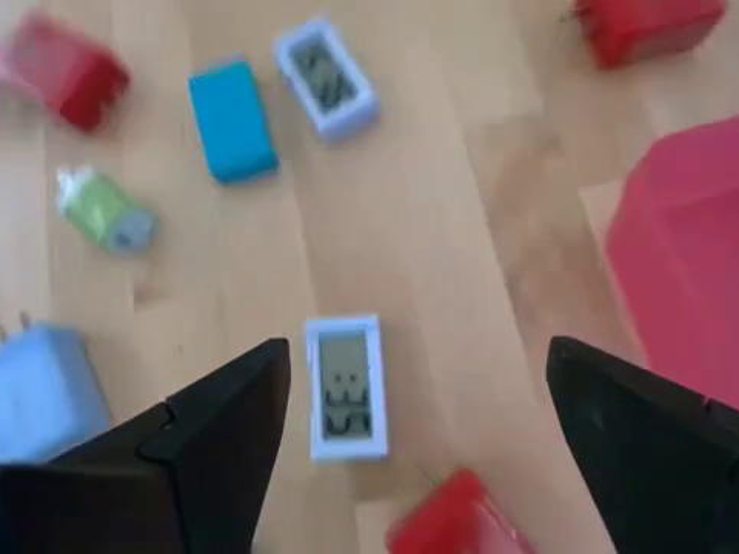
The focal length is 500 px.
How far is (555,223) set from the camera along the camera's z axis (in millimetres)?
249

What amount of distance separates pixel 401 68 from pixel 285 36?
0.073m

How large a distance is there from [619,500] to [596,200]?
0.649 ft

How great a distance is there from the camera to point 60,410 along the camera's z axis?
228 millimetres

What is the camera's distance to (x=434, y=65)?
27.8cm

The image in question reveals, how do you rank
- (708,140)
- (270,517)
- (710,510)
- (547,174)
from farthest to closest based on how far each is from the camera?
(547,174)
(270,517)
(708,140)
(710,510)

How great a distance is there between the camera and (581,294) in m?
0.239

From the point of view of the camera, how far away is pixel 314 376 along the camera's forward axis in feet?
0.757

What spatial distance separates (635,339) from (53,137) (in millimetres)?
336

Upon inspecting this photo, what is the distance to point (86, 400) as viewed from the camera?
0.787 feet

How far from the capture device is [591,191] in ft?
0.821

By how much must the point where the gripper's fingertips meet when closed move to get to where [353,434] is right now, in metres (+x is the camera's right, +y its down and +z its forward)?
(-0.020, 0.052, 0.115)

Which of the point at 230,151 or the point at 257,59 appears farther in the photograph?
the point at 257,59

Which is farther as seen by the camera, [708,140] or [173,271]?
[173,271]

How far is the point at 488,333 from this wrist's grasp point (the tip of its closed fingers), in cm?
13.9

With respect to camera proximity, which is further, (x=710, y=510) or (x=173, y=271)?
(x=173, y=271)

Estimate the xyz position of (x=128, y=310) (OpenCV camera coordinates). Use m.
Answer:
(-0.126, 0.017, 0.265)

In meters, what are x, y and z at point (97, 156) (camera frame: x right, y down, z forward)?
(-0.156, -0.069, 0.289)

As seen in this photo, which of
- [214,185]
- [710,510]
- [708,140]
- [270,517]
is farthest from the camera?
[214,185]

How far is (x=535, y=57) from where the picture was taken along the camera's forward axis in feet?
0.892

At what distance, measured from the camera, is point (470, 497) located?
0.720ft

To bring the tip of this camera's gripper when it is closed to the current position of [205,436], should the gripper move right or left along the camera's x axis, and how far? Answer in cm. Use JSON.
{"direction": "left", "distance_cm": 3.4}

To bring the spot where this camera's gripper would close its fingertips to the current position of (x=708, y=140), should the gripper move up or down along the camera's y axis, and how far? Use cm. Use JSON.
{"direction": "up", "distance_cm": 7.1}

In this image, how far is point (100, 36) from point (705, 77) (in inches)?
13.76

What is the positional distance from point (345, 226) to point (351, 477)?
12.3 cm

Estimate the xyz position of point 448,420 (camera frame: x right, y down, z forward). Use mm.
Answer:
(37, 67, 233)

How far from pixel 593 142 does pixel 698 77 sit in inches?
2.63
